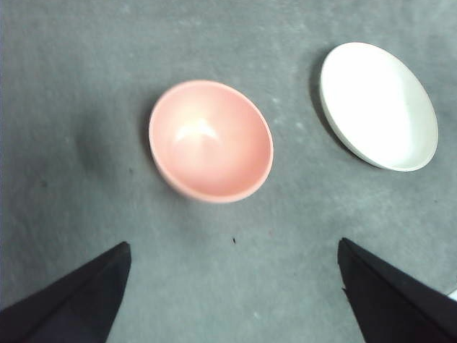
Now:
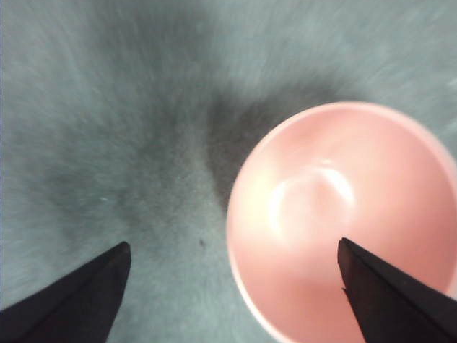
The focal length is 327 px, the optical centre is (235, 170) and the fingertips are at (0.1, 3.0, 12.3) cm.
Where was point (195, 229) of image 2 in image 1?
[126, 162]
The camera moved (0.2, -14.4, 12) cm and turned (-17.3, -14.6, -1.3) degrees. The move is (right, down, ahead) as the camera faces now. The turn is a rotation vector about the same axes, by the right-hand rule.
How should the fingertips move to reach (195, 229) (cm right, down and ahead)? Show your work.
Match in image 1: (126, 162)
Lens distortion: small
Corrected for the turn = (126, 162) rotated by (17.3, 14.6, 1.3) degrees = (212, 60)
Shift in y = 60 - 229 = -169 px
Pixels from centre = 60 - 170 = -110 px
Depth = (focal length × move down - pixels from centre × move ahead) / shift = (327 × (-14.4) - (-110) × 12) / (-169) = (-4708.8 - (-1320)) / (-169) = -3388.8 / (-169) = 20.1 cm
Right of the camera = (x - centre x) × depth / focal length = (195 - 235) × 20.1 / 327 = -2.5 cm
Down from the camera = (y - centre y) × depth / focal length = (229 - 170) × 20.1 / 327 = 3.6 cm
Offset = (right, down, depth) - fingertips = (-2.5, 3.6, 20.1) - (0.1, 3.0, 12.3) = (-2.6, 0.6, 7.8) cm
Would the fingertips close on that exact spot? no
